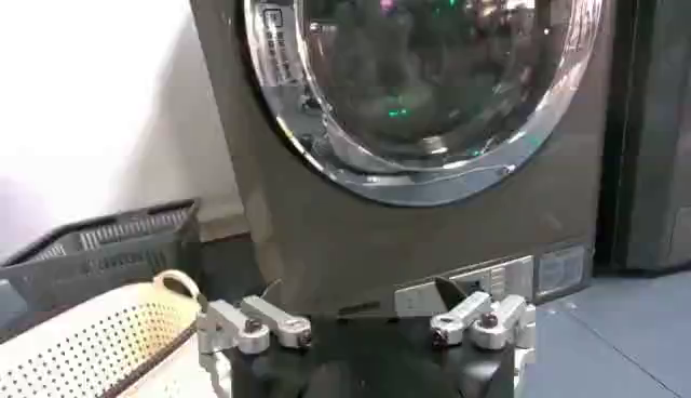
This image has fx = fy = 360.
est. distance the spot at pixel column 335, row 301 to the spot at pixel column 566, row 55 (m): 0.544
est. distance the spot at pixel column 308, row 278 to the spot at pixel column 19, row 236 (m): 1.155
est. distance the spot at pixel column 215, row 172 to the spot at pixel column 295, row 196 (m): 0.848
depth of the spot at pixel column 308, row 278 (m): 0.610
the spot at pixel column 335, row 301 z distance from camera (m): 0.631
